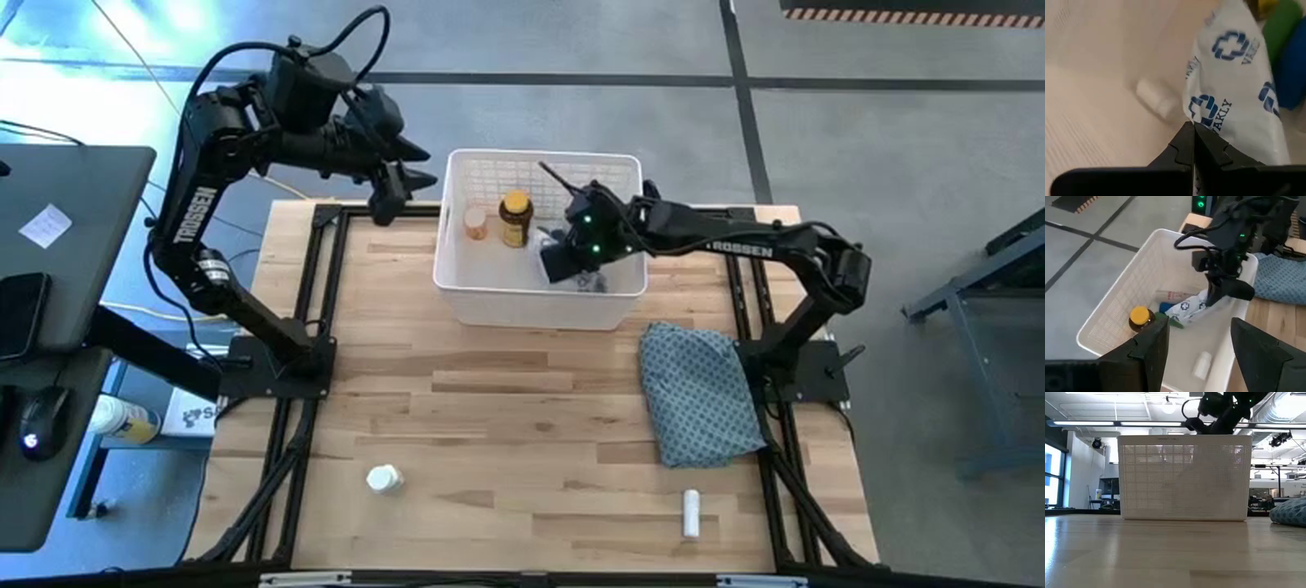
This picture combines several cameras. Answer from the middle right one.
The real-world distance between the yellow cap at <1139, 317> and the spot at pixel <1139, 277> is approximately 0.116 metres.
The spot at pixel <1091, 229> lies at a distance from the spot at pixel <1218, 270> of about 2.194 metres.
Of the pair the yellow cap at <1139, 317> and the spot at pixel <1071, 306>, the one farther out is the spot at pixel <1071, 306>.
Of the spot at pixel <1057, 233> and the spot at pixel <1139, 277>, nearest the camera position is the spot at pixel <1139, 277>.
